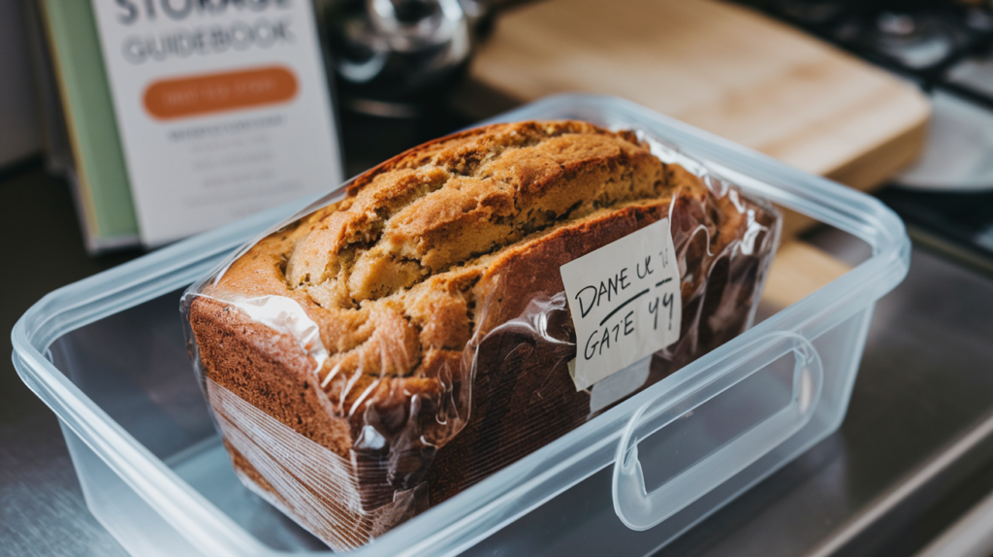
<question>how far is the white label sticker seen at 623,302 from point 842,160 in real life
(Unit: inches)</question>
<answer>9.9 inches</answer>
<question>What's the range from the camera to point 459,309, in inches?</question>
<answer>15.3 inches</answer>
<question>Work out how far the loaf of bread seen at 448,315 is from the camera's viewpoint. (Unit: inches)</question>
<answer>15.2 inches</answer>
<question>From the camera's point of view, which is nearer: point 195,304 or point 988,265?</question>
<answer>point 195,304</answer>
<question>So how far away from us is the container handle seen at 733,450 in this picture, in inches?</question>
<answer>16.7 inches</answer>
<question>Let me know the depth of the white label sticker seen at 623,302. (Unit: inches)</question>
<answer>16.4 inches</answer>
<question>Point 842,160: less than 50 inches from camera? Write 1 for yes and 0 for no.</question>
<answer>1</answer>
